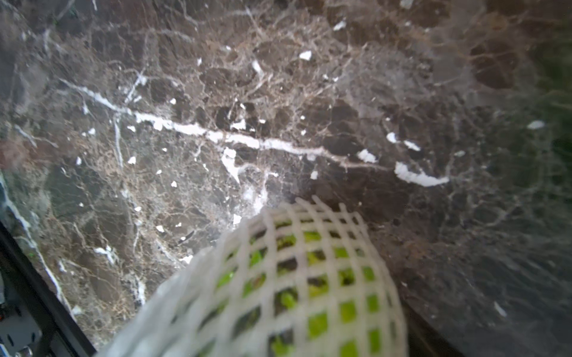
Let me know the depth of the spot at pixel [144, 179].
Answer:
around 151 mm
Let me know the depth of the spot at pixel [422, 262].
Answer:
around 92 mm
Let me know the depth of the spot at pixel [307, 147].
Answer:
around 108 mm
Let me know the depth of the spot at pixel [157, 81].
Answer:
around 143 mm
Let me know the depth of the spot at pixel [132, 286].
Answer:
around 160 mm
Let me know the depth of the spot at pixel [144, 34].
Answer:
around 145 mm
